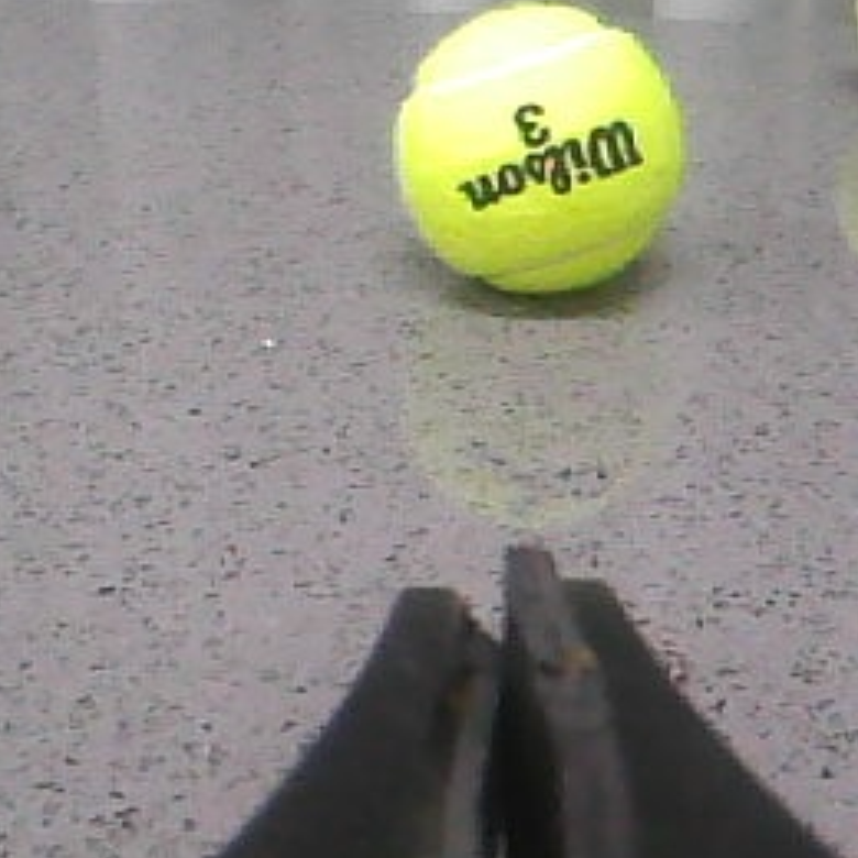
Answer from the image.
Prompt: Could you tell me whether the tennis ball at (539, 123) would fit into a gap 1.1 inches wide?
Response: No.

